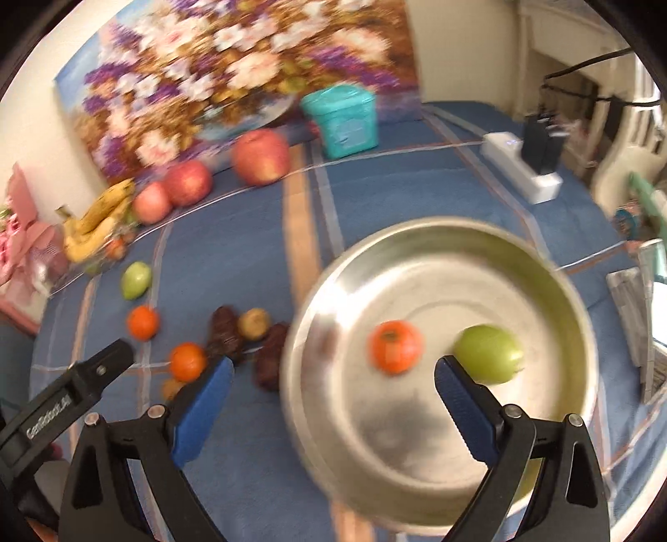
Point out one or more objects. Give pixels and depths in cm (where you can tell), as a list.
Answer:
- steel bowl (559,300)
- phone stand (642,334)
- power strip (521,171): 22.0 cm
- green fruit (488,353): 13.7 cm

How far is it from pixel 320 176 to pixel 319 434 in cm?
27.6

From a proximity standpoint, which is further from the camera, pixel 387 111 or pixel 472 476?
pixel 387 111

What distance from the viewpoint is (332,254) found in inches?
9.24

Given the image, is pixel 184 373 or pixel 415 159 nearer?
pixel 184 373

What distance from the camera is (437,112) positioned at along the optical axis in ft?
1.117

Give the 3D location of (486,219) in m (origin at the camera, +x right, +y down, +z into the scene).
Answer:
(0.152, -0.067, 0.213)

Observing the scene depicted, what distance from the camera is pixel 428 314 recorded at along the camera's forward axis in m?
0.195

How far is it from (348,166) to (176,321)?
275 mm

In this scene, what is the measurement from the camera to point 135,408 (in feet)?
0.655

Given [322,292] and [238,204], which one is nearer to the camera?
[322,292]

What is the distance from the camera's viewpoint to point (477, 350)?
0.466ft

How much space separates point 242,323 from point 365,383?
0.111 meters

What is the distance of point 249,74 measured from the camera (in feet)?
0.850

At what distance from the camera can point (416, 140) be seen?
0.309 m

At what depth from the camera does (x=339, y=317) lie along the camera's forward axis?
0.650ft

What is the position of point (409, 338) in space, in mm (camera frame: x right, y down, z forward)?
(51, 34, 161)

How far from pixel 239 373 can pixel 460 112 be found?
1.703 ft
